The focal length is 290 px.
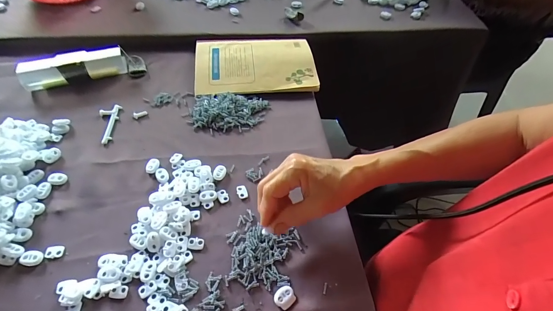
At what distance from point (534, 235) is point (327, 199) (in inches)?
6.20

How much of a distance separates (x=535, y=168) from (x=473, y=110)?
862 millimetres

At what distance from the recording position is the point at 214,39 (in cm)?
56.3

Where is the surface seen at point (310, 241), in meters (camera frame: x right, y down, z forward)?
(0.041, 0.103, 0.346)

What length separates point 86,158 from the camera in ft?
1.336

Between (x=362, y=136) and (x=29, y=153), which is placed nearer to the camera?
(x=29, y=153)

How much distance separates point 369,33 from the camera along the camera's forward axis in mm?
609

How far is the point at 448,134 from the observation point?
344 mm

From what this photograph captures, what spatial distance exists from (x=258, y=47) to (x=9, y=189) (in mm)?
427

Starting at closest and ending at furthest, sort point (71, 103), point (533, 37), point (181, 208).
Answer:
1. point (181, 208)
2. point (71, 103)
3. point (533, 37)

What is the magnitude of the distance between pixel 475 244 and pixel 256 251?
21.6 centimetres

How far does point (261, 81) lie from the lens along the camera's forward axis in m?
0.502

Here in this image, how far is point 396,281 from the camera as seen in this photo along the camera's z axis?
31.9cm

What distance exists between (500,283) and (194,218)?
0.302m

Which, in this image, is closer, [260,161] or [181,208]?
[181,208]

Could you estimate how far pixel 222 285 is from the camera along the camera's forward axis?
31.4 cm

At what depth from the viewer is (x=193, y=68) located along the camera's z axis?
517 mm

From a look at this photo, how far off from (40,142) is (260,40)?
1.296 ft

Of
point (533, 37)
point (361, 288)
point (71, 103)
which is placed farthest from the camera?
point (533, 37)

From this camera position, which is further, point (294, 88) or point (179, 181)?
point (294, 88)

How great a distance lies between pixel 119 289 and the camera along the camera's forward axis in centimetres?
30.7

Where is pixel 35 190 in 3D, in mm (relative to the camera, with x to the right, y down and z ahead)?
(-303, 44, 366)

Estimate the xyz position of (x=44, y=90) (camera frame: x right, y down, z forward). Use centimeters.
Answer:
(-38.7, -10.8, 48.6)
